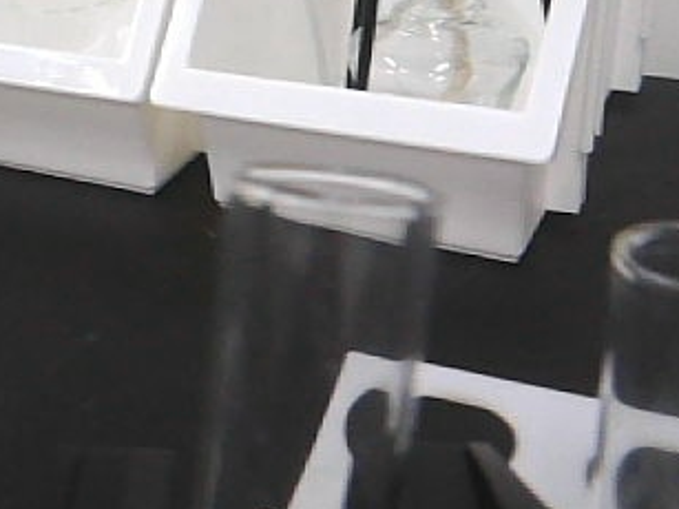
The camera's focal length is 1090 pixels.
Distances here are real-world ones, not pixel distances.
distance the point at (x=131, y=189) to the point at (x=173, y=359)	12.9 cm
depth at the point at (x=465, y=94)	46.9 cm
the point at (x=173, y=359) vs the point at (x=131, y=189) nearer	the point at (x=173, y=359)
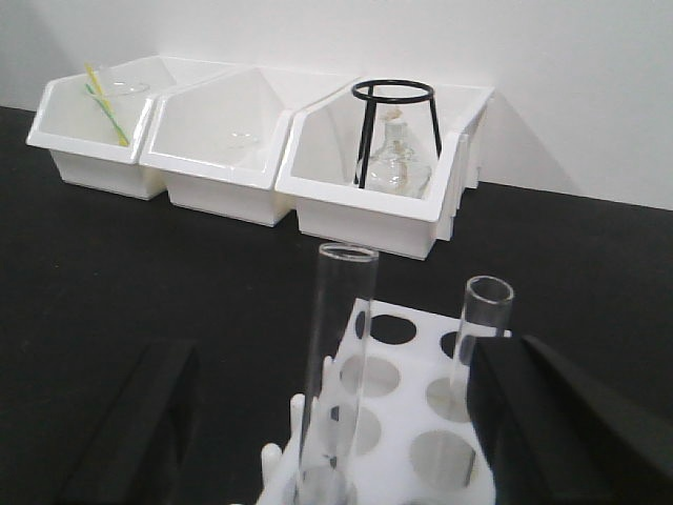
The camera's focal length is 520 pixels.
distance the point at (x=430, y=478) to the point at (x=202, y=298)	28.5 cm
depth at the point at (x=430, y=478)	17.0 cm
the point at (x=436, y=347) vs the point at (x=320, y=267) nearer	the point at (x=320, y=267)
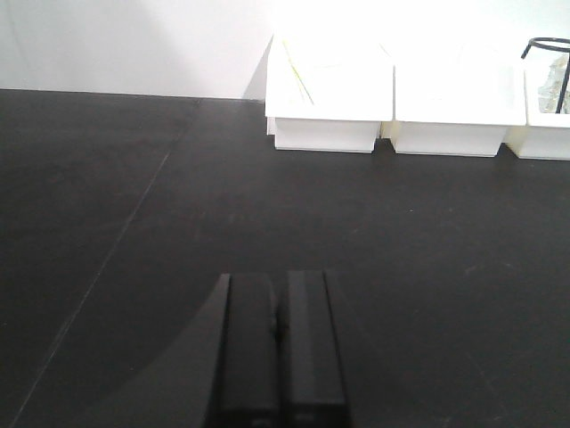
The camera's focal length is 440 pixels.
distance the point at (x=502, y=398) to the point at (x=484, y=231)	19.2 cm
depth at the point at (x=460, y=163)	55.5 cm
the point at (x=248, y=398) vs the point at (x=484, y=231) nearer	the point at (x=248, y=398)
